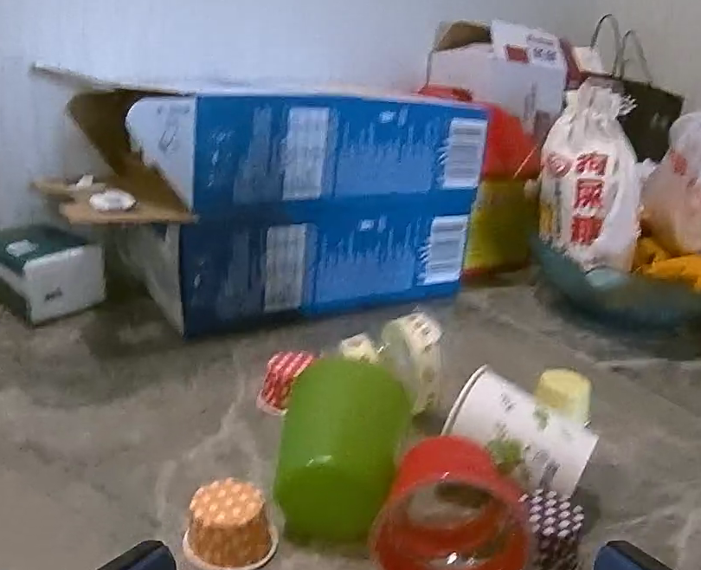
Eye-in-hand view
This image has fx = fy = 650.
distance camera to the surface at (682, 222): 24.4 inches
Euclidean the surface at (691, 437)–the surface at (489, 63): 22.7 inches
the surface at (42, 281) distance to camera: 21.6 inches
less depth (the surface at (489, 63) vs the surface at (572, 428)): the surface at (572, 428)
